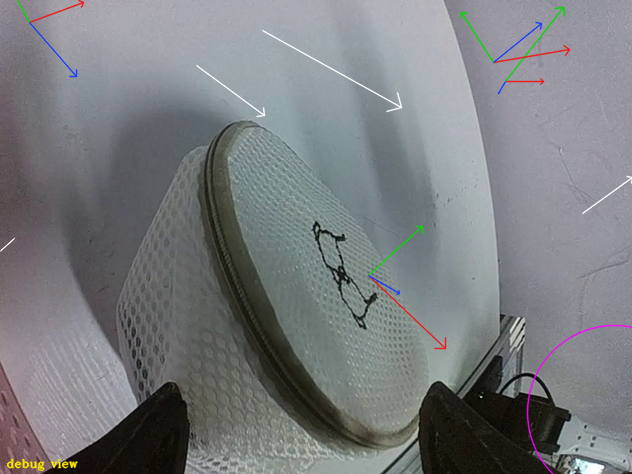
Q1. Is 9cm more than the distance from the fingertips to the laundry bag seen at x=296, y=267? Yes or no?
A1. yes

